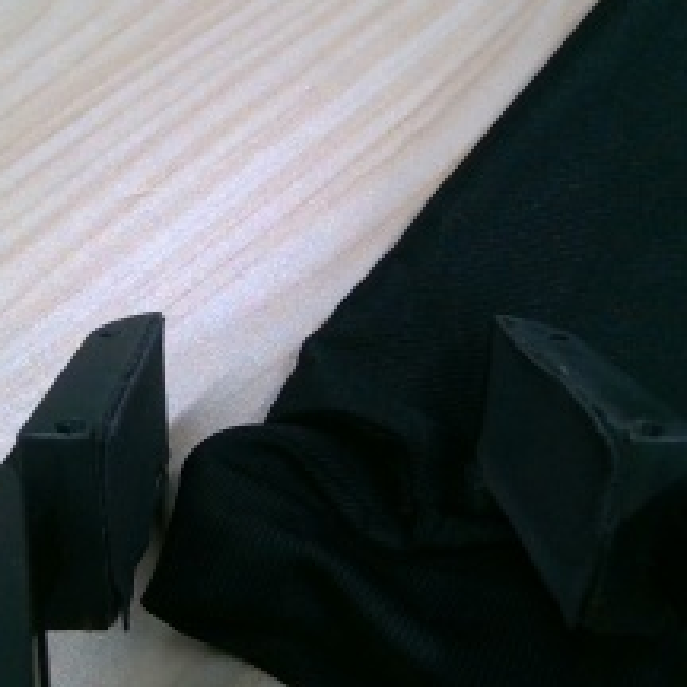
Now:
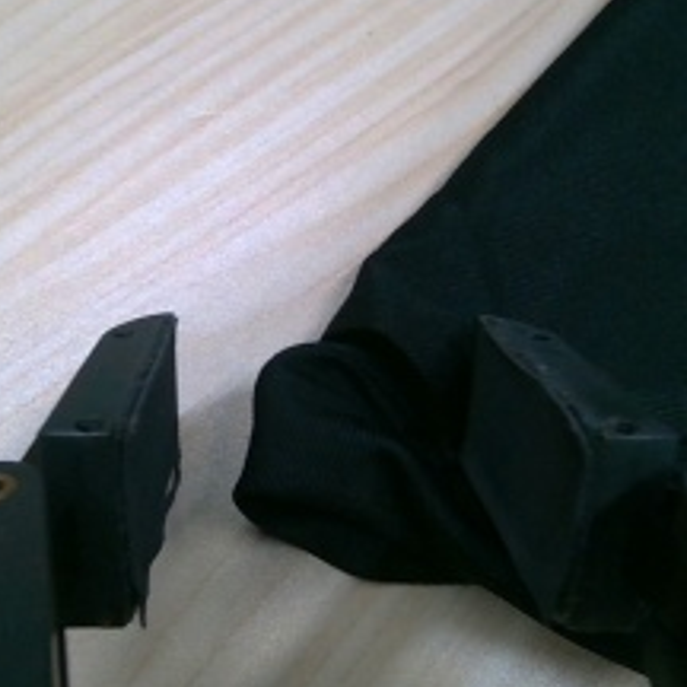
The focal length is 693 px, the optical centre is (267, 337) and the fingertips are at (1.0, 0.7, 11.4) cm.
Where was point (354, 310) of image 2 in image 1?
[300, 391]
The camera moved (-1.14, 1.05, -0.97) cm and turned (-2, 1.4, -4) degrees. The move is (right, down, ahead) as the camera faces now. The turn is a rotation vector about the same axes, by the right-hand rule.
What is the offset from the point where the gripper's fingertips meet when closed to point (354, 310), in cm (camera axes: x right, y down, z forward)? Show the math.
Same point in image 1: (300, 391)
Lens distortion: small
With the camera's turn undone = (300, 391) rotated by (2, -1.4, 4) degrees = (280, 368)
Disparity in x = 280 - 354 = -74 px
Pixels from centre = 280 - 267 = 13 px
Depth = (focal length * move right - pixels from centre * move ahead) / disparity = (693 * (-1.14) - 13 * (-0.97)) / (-74) = (-790.02 - (-12.61)) / (-74) = -777.41 / (-74) = 10.5 cm
Right of the camera = (x - centre x) * depth / focal length = (354 - 267) * 10.5 / 693 = 1.3 cm
Down from the camera = (y - centre y) * depth / focal length = (310 - 337) * 10.5 / 693 = -0.4 cm
Offset = (right, down, depth) - fingertips = (1.3, -0.4, 10.5) - (1.0, 0.7, 11.4) = (0.3, -1.1, -0.9) cm
Between the fingers? maybe
